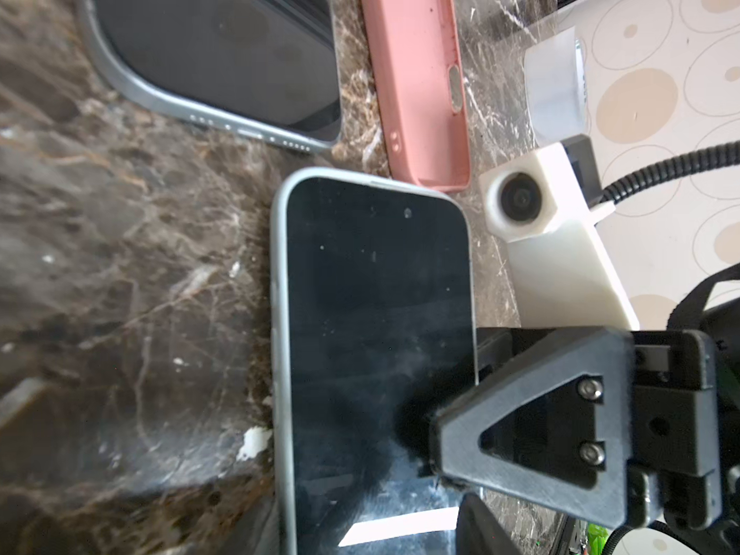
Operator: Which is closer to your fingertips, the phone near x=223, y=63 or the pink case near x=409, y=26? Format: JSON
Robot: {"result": "phone"}
